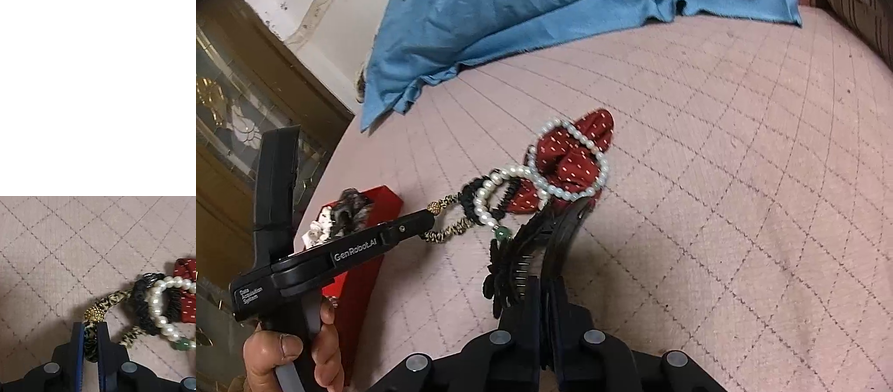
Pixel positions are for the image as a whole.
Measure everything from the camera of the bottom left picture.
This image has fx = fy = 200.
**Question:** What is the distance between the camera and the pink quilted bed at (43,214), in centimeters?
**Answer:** 18.3

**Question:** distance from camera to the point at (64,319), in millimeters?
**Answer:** 147

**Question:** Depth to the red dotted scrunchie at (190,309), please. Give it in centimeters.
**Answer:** 16.3

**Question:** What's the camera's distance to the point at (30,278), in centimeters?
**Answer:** 15.4

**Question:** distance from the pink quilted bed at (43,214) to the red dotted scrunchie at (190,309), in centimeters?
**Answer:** 16.6

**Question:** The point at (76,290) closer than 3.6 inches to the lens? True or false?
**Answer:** false

